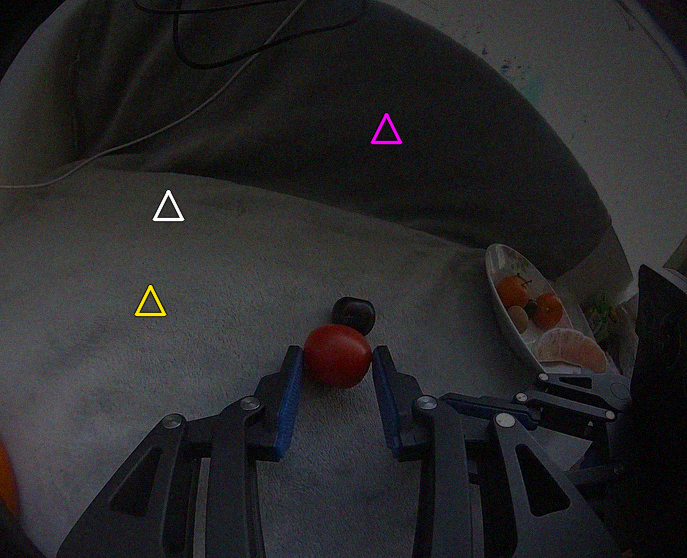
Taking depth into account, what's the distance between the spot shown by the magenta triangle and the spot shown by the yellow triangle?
~22 cm
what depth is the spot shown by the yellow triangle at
~11 cm
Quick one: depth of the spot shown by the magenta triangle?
~20 cm
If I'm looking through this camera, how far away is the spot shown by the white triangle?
~15 cm
